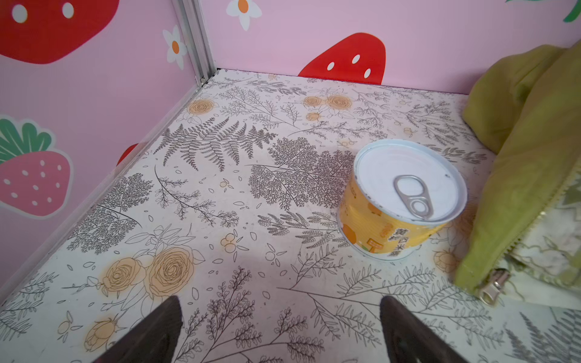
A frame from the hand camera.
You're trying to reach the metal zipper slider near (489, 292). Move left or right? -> right
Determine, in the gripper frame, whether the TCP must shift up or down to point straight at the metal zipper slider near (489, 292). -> down
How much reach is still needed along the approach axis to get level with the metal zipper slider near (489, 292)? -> 4 centimetres
